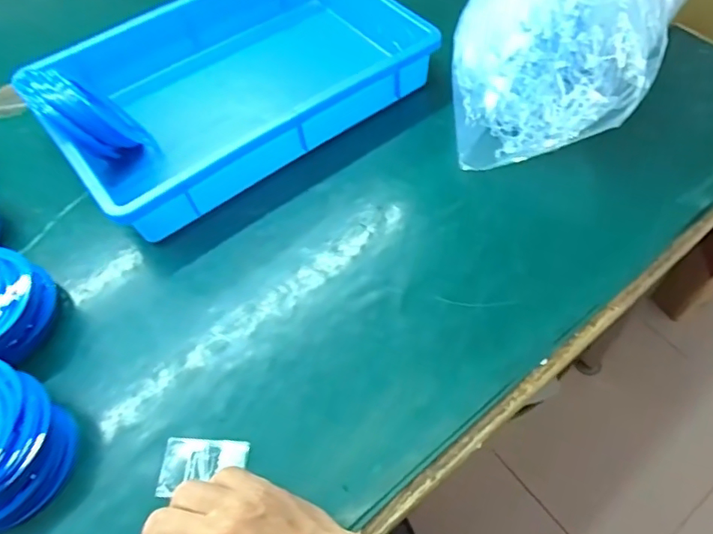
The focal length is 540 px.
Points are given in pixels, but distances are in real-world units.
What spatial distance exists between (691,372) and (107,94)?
1222mm

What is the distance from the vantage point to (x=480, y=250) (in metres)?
0.47

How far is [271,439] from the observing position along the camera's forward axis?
0.40m

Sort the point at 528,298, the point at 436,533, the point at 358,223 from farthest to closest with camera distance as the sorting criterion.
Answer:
1. the point at 436,533
2. the point at 358,223
3. the point at 528,298

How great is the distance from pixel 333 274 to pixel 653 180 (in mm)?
331

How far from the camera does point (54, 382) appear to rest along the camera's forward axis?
44.8 cm

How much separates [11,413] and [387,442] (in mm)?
260

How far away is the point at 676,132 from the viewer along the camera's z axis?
54.0cm

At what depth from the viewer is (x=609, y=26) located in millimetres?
486

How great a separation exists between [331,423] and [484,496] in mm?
755

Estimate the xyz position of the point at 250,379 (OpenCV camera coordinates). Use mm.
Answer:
(-81, 87, 426)

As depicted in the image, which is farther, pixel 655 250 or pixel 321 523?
pixel 655 250

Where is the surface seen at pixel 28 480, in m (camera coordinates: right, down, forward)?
(-0.222, 0.146, 0.388)

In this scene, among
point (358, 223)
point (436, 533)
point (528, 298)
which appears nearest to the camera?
point (528, 298)

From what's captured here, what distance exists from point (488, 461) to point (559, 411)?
19.8 centimetres

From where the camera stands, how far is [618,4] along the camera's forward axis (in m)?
0.48

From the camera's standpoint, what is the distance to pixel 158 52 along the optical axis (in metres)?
0.63

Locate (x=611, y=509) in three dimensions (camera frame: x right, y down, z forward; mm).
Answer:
(517, 491, 1032)

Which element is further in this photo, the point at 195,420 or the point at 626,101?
the point at 626,101

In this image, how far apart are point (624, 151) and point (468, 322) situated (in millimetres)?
273

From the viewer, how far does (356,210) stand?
0.51 metres

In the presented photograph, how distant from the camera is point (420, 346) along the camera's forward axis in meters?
0.42
